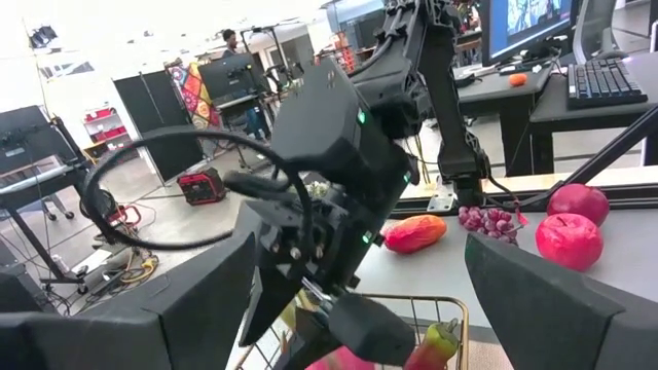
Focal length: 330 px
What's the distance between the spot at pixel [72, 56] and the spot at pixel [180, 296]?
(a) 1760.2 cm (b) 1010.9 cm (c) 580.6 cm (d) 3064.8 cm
(c)
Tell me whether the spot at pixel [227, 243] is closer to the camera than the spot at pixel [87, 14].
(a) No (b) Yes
(b)
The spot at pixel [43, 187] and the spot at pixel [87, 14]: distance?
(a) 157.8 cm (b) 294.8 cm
(b)
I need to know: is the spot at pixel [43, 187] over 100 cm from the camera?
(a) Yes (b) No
(a)
